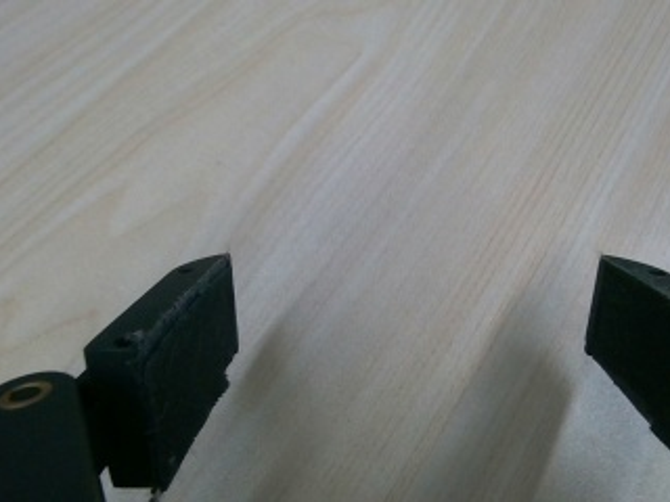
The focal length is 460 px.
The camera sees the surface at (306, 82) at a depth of 15 cm.
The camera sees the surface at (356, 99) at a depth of 14 cm.
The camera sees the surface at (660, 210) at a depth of 12 cm.
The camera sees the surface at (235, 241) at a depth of 13 cm.
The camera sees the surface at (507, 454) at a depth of 10 cm.
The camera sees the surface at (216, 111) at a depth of 15 cm.
